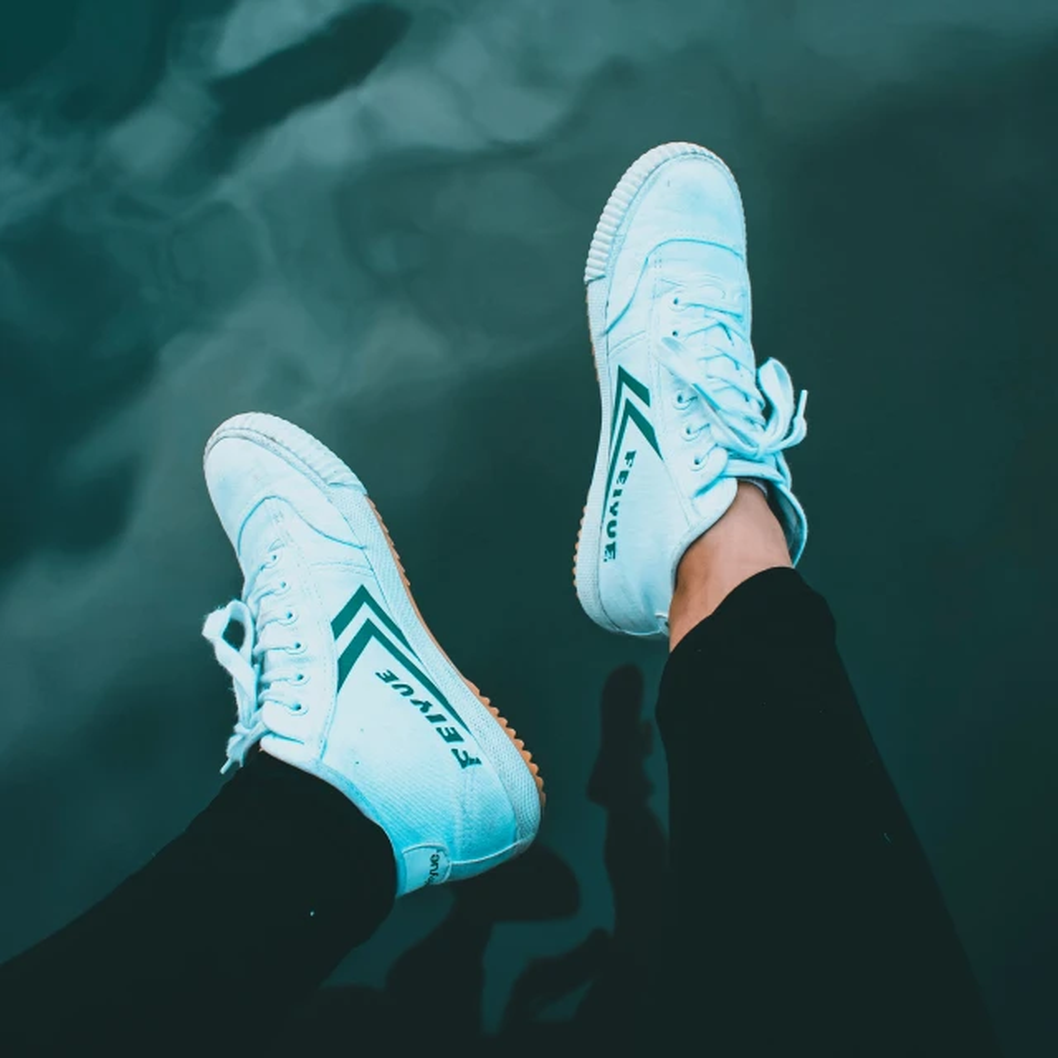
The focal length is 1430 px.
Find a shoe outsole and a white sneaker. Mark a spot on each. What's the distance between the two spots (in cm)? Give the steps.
Shoe outsole: at (600, 271), depth ≈ 70.5 cm
White sneaker: at (673, 386), depth ≈ 67.8 cm
Difference in the image plane ≈ 6.8 cm
Depth difference = 70.5 - 67.8 = 2.7 cm
Total distance = √(difference in the image plane² + depth difference²) = √(6.8² + 2.7²) = 7.3 cm
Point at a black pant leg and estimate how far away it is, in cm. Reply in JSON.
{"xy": [797, 850], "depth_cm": 49.5}
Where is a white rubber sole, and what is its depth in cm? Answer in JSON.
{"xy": [600, 352], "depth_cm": 70.1}
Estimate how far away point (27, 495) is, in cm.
71.2
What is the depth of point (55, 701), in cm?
68.7
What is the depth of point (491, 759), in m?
0.616
